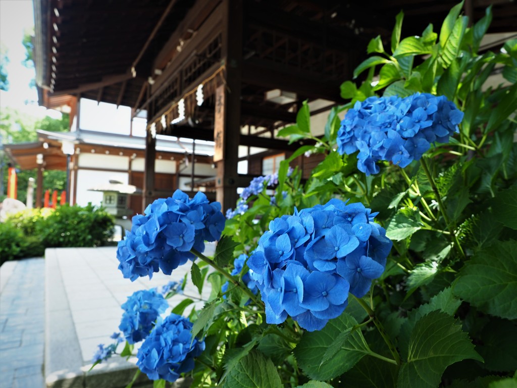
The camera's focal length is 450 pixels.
Give the depth of the green stem at (442, 207) relative to the camera. (in centimetres)
=> The green stem at (442, 207) has a depth from the camera of 65 centimetres.
What depth would a depth sensor at the camera report for the surface at (162, 251), in centimetres?
=> The surface at (162, 251) sits 60 centimetres from the camera.
How far away from the viewer does the blue hydrangea flower at (318, 261) sit, in centimetres?
=> The blue hydrangea flower at (318, 261) is at a depth of 50 centimetres.
Now find how far the green stem at (442, 207) is from the blue hydrangea flower at (318, 261). (in centimetres)
=> The 3D distance between the blue hydrangea flower at (318, 261) and the green stem at (442, 207) comes to 26 centimetres.
What's the distance from my viewpoint to the green leaf at (321, 345), in centimetres?
=> From the look of it, the green leaf at (321, 345) is 56 centimetres from the camera.
Work out how far the surface at (168, 254) is from the camera's viewpoint. (in centimetres)
=> The surface at (168, 254) is at a depth of 61 centimetres.
The surface at (461, 99): more than 100 centimetres from the lens or not?
=> No
How far is the surface at (488, 230) from me, looking through this camera, in centimetres?
=> Relative to the camera, the surface at (488, 230) sits at a depth of 66 centimetres.
